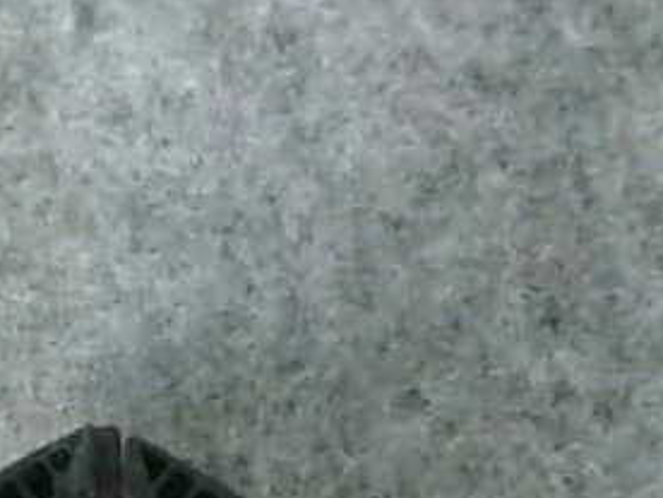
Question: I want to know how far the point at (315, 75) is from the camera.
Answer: The depth is 14.5 centimetres.

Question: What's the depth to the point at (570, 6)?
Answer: Around 15.0 centimetres.

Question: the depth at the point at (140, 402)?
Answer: Looks like 13.6 centimetres.

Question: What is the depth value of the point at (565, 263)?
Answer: I'd say 14.5 centimetres.

